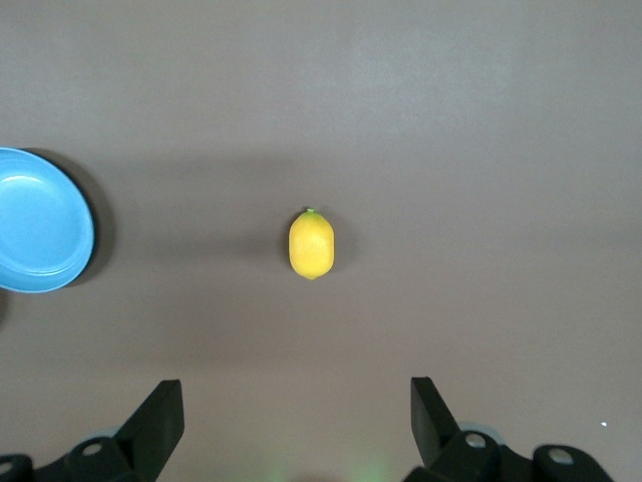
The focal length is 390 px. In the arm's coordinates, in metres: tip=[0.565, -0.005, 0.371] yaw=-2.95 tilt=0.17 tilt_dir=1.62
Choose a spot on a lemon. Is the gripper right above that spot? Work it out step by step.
Lemon: pixel (311, 231)
Where the gripper would land: (319, 207)
Gap right in the picture ~ -0.009 m
Gap up in the picture ~ -0.022 m
Picture right, in the arm's axes = (cos(yaw), sin(yaw)) = (cos(-2.95), sin(-2.95)) = (-0.982, -0.190)
Picture up, in the arm's axes = (-sin(yaw), cos(yaw)) = (0.190, -0.982)
Move = gap right * picture right + gap up * picture up = -0.009 * (-0.982, -0.190) + (-0.022) * (0.190, -0.982) = (0.005, 0.023) m
New position = tip + move = (0.565, -0.005) + (0.005, 0.023) = (0.570, 0.018) m
Distance to move = sqrt(0.005**2 + 0.023**2) = 0.024 m
Lined up (within 0.02 m)? 0.024 >= 0.02, so no
